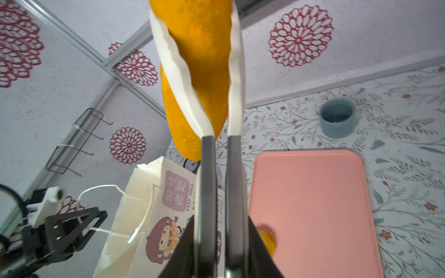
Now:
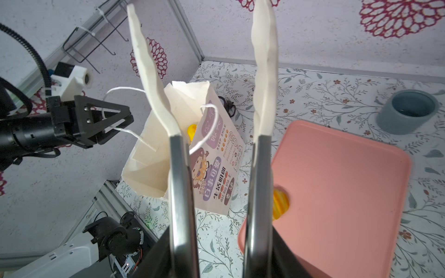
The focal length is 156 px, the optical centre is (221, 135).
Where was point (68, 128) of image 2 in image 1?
[39, 253]
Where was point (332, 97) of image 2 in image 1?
[283, 122]
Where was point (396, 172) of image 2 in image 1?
[354, 172]
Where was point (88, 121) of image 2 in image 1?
[58, 237]
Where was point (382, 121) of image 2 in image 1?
[325, 131]
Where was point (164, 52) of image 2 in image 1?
[140, 132]
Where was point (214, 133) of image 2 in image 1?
[180, 196]
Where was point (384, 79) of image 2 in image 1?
[317, 94]
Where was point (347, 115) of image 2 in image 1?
[299, 133]
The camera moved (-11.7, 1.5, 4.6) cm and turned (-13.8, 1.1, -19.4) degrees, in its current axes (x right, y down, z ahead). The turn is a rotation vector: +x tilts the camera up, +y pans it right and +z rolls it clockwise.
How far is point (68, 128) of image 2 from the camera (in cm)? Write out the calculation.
In image 1: (39, 253)
Lens distortion: small, but non-square pixels can throw off triangulation
Depth: about 24.6 cm
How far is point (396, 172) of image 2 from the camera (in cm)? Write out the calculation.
In image 1: (354, 172)
Lens distortion: small
Corrected for the turn = (354, 172) rotated by (13.8, -1.1, 19.4) degrees = (329, 172)
Parallax in x = 329 - 396 = -67 px
Pixels from centre = 329 - 221 = 108 px
Depth = (focal length * move right - pixels from centre * move ahead) / parallax = (156 * (-11.7) - 108 * 4.6) / (-67) = (-1825.2 - 496.8) / (-67) = -2322 / (-67) = 34.7 cm
